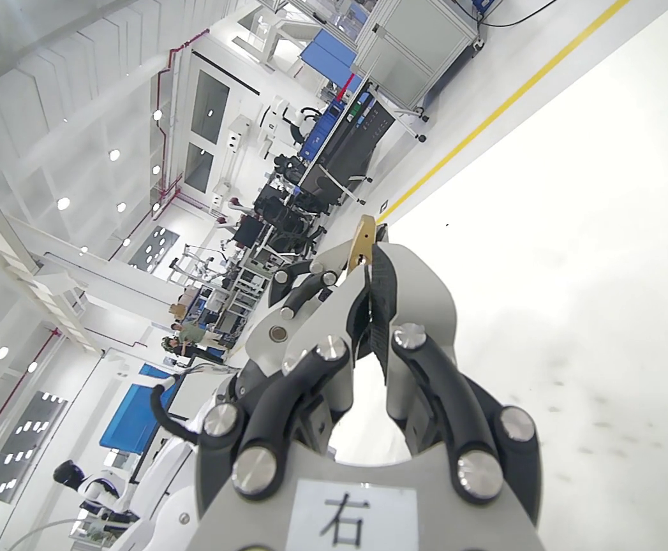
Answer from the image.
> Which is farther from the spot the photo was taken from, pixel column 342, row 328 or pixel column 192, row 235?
pixel column 192, row 235
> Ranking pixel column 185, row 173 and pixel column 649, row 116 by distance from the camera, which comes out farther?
pixel column 185, row 173
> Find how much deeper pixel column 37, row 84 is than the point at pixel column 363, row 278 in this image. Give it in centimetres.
274
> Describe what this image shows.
A wrist camera view of a grey and black two-finger gripper with a small yellowish-brown item at its fingertips, in a bright white lab with equipment, workstations and a few people in the background, seen at a tilt.
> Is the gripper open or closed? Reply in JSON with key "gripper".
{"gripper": "closed"}
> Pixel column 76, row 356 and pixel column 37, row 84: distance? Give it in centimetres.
634
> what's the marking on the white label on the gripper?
The black character 右
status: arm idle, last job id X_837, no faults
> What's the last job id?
X_837
